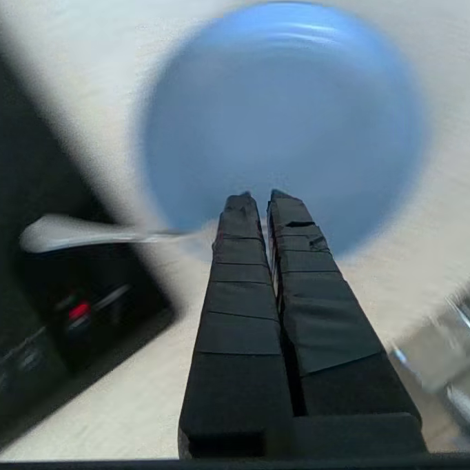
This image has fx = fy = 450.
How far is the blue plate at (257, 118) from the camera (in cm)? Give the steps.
Actual size ≈ 20.3 cm
Edge pixels: (149, 101), (423, 144)
Size in pixels = √((423 - 149)² + (144 - 101)²) = 277 px
Distance from the camera = focal length × actual size / size in pixels = 450 × 20.3 / 277 = 33.0 cm
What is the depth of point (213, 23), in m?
0.352
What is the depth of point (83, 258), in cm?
34.8
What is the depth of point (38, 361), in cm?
33.5
